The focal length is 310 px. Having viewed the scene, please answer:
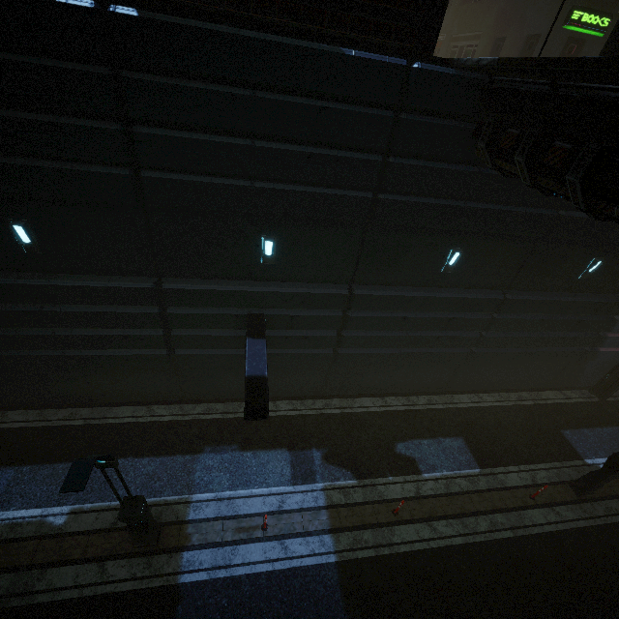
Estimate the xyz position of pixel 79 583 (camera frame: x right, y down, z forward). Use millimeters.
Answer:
(-6100, 7281, 8219)

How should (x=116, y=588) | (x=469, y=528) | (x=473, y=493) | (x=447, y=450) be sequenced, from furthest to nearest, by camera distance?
(x=447, y=450) → (x=473, y=493) → (x=469, y=528) → (x=116, y=588)

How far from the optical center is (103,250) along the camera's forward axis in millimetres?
8453

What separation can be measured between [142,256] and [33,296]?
131 inches

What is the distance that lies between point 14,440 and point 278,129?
1343cm

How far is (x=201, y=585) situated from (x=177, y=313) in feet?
25.2

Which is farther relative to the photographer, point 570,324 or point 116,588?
point 570,324

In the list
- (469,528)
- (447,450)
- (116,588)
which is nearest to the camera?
(116,588)

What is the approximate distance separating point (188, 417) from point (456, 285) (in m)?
11.4

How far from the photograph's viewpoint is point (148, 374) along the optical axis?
11633mm

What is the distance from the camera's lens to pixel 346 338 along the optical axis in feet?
37.9

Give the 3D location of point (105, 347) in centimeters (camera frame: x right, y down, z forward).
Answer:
(-676, 127, 1028)

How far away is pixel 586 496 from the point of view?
11945 mm

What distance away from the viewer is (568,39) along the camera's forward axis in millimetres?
16172

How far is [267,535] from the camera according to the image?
31.5 ft

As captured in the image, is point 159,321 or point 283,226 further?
point 159,321

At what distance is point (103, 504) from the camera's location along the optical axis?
31.7ft

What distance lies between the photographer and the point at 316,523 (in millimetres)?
10016

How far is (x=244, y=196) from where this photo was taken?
786cm

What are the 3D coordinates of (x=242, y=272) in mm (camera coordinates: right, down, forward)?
(-2053, -1137, 9453)

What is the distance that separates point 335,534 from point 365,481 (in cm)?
207

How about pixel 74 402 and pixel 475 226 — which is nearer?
pixel 475 226

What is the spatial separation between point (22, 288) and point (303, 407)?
1027 centimetres
